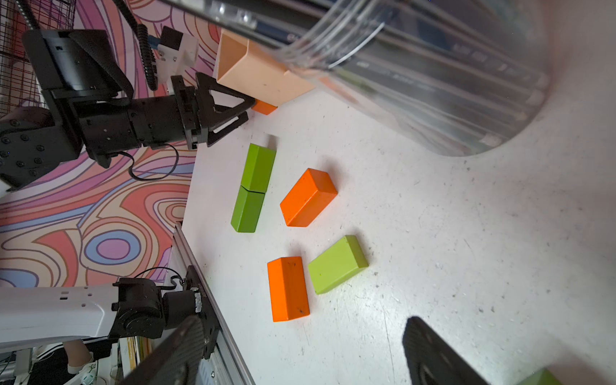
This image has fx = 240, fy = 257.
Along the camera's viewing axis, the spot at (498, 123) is 13 centimetres out.
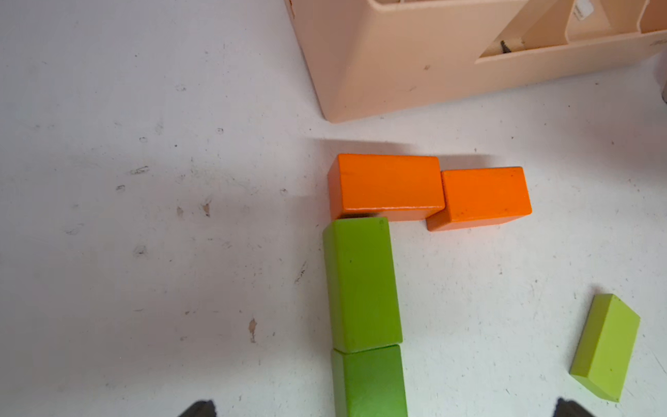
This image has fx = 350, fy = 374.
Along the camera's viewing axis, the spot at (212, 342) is 17 centimetres out.
